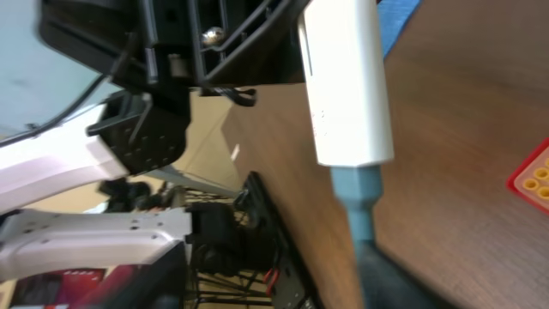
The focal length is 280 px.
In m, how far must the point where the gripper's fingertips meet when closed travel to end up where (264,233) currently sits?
0.347

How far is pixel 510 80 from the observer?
0.263m

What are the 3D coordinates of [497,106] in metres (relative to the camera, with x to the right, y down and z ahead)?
(0.214, -0.048, 0.265)

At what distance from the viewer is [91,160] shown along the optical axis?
0.232 metres

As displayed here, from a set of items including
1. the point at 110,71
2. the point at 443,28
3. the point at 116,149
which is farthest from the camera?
the point at 443,28

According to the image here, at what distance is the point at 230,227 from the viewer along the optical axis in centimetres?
37.3

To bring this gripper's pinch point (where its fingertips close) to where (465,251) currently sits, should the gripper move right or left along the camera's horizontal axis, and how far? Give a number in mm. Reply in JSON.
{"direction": "right", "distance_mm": 172}

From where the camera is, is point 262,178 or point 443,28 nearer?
point 443,28

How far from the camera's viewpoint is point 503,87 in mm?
266

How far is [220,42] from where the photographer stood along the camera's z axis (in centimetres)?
11.7

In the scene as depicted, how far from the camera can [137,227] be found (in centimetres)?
33.5

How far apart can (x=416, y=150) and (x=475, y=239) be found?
4.24 inches

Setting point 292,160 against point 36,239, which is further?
point 292,160

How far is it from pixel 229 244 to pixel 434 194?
24.2 cm

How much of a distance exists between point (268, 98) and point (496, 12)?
42.8 centimetres

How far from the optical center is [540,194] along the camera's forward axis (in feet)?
0.600

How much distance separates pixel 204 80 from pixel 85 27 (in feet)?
0.374

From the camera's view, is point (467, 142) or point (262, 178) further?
point (262, 178)

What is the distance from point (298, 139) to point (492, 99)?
0.285 meters

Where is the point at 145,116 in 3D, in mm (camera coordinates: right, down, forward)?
(-98, -31, 216)

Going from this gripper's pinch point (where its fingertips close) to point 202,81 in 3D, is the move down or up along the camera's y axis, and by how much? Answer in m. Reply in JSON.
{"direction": "up", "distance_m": 0.063}

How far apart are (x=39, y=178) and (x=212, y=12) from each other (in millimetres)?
226

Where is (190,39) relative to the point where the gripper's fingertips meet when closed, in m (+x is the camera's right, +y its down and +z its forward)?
(-0.040, -0.087, 0.037)

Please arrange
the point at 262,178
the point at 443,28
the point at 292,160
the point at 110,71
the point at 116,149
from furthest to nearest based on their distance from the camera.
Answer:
1. the point at 262,178
2. the point at 292,160
3. the point at 443,28
4. the point at 116,149
5. the point at 110,71

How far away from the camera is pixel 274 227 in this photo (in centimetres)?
43.7

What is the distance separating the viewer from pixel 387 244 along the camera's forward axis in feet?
1.019

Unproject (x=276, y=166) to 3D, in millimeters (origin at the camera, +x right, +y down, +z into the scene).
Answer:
(7, 19, 530)
